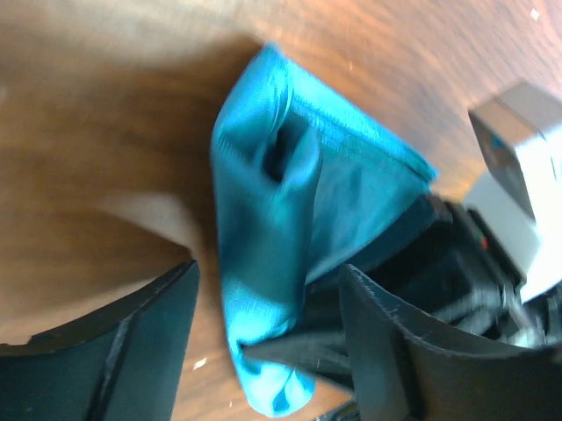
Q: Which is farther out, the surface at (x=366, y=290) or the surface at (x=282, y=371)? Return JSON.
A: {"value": "surface at (x=282, y=371)"}
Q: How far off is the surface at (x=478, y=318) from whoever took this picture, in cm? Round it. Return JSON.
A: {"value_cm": 13}
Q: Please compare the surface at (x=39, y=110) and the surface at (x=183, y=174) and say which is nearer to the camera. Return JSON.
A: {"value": "surface at (x=39, y=110)"}
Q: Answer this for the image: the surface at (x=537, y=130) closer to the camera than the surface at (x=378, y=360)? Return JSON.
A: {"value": false}
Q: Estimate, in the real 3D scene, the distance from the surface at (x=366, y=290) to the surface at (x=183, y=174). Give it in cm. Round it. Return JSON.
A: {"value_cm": 8}
